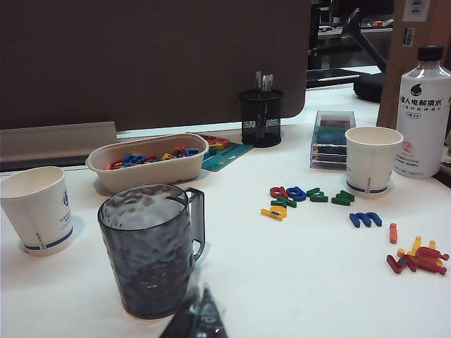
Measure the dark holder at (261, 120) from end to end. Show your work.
True size ~ 10.9 cm
Endpoints: (261, 92), (261, 146)
Size in the image = 146 - 92 = 54 px
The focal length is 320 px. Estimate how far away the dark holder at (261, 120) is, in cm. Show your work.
Depth = focal length * true size / size in the image = 320 * 10.9 / 54 = 64.6 cm
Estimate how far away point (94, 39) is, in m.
0.622
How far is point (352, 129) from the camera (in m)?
0.457
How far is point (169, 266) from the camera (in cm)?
26.8
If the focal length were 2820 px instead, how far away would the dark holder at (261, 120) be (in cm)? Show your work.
Depth = focal length * true size / size in the image = 2820 * 10.9 / 54 = 569.2 cm
